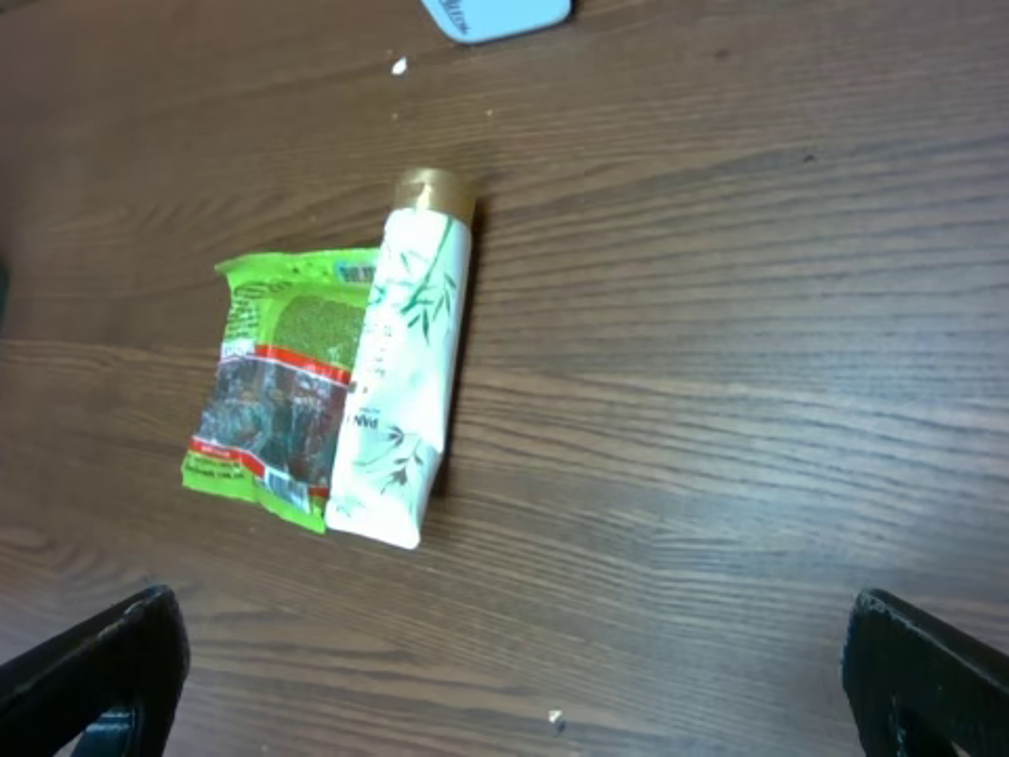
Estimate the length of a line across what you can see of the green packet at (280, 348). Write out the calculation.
Physical span ≈ 16.2 cm
Edge pixels: (251, 501), (298, 256)
Span in the image = √((298 - 251)² + (501 - 256)²) = 249 px
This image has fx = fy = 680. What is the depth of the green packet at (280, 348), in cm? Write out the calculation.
Distance = focal length · physical span / span in the image = 680 · 16.2 / 249 = 44.2 cm
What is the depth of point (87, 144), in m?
0.640
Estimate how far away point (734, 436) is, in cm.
32.5
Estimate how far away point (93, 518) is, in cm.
53.1
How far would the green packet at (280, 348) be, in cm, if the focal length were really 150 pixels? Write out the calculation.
Distance = focal length · physical span / span in the image = 150 · 16.2 / 249 = 9.8 cm
